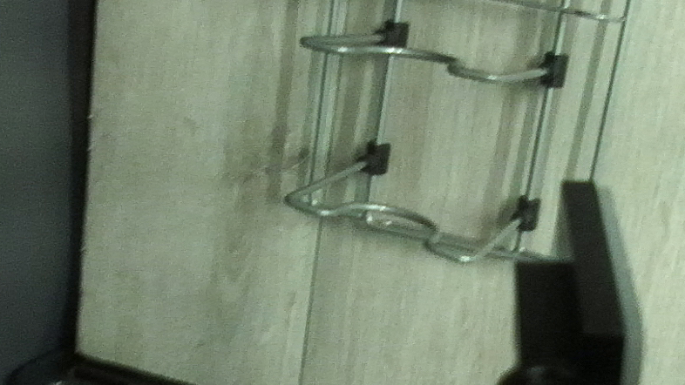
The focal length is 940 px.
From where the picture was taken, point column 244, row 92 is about 0.562m away.
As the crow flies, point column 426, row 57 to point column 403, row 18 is 0.025m.
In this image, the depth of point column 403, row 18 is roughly 0.515m.
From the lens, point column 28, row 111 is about 0.588m away.
